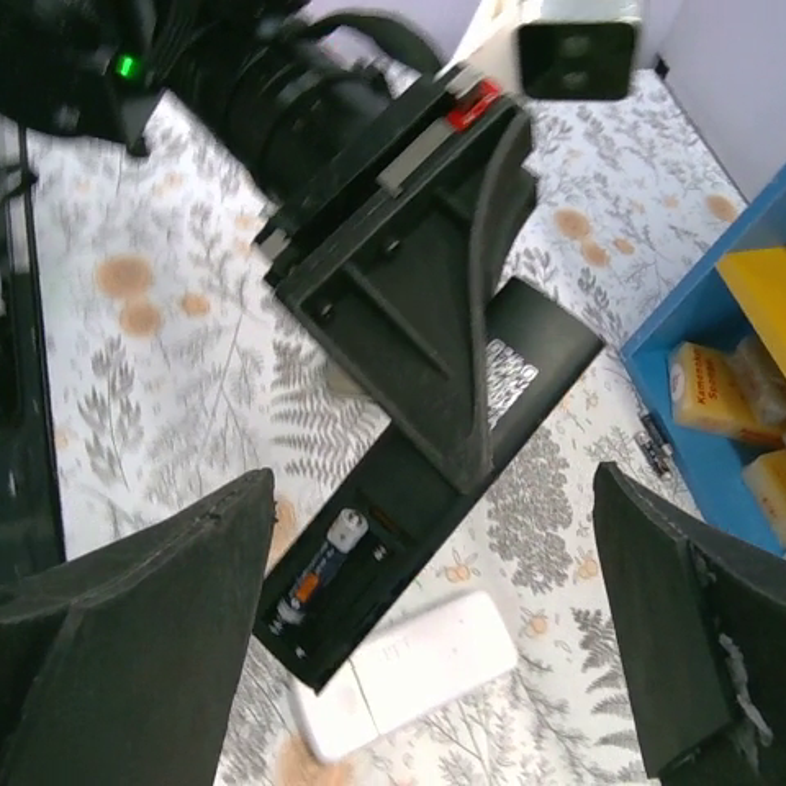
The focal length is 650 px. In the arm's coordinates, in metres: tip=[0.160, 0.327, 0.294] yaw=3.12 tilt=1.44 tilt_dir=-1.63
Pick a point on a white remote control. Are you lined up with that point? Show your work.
White remote control: at (426, 662)
Where the gripper would land if lowered straight down: (382, 571)
Error right in the picture ≈ 0.059 m
Error up in the picture ≈ 0.007 m (as if seen from straight overhead; perspective puts the point's pixel below the landing spot)
Picture right, in the arm's axes = (cos(yaw), sin(yaw)) = (cos(3.12), sin(3.12)) = (-1.000, 0.022)
Picture up, in the arm's axes = (-sin(yaw), cos(yaw)) = (-0.022, -1.000)
Move = error right × picture right + error up × picture up = 0.059 × (-1.000, 0.022) + 0.007 × (-0.022, -1.000) = (-0.059, -0.006) m
Target = tip + move = (0.160, 0.327) + (-0.059, -0.006) = (0.101, 0.321) m
Length of the move = √((-0.059)² + (-0.006)²) = 0.059 m
Lined up (within 0.02 m)? 0.059 ≥ 0.02, so no
